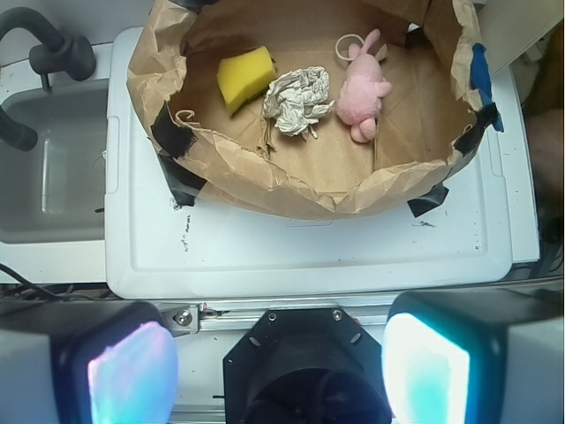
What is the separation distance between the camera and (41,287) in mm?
302

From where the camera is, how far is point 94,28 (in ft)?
0.998

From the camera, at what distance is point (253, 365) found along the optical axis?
257mm

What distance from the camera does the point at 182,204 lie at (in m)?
0.290

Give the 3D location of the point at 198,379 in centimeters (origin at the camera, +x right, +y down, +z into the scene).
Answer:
(-7.0, 16.3, 28.4)

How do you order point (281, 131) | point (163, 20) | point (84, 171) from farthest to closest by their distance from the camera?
1. point (84, 171)
2. point (281, 131)
3. point (163, 20)

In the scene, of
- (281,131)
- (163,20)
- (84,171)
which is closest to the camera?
(163,20)

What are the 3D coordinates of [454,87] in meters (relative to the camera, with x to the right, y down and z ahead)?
(0.127, -0.088, 0.190)

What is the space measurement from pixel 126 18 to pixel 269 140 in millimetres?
210

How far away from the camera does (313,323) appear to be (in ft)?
0.876

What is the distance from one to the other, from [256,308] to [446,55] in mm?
292

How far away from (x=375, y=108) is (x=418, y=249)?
14.0cm

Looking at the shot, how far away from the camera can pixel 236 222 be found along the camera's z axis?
0.944ft

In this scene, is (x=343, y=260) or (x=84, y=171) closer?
(x=343, y=260)

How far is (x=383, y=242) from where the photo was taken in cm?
28.1

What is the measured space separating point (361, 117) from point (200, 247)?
0.194m

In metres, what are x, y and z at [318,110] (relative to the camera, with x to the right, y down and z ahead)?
(0.046, -0.097, 0.265)

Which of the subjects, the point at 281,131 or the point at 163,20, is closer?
the point at 163,20

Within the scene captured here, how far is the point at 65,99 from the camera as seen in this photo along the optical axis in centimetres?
33.2

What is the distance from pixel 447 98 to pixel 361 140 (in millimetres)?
97

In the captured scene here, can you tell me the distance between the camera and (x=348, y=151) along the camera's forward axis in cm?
28.4

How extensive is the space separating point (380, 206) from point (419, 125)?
173mm
